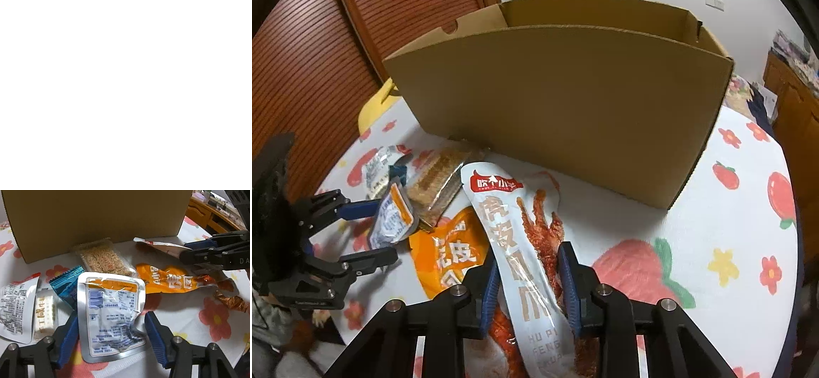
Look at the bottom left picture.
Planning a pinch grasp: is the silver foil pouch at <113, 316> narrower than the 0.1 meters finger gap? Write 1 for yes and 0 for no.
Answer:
1
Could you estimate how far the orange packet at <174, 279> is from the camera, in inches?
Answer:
about 5.7 inches
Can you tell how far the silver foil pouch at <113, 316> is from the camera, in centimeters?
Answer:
about 11.1 centimeters
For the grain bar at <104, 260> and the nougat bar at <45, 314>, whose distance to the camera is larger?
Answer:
the grain bar
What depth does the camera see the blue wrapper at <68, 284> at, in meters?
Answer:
about 0.119 meters
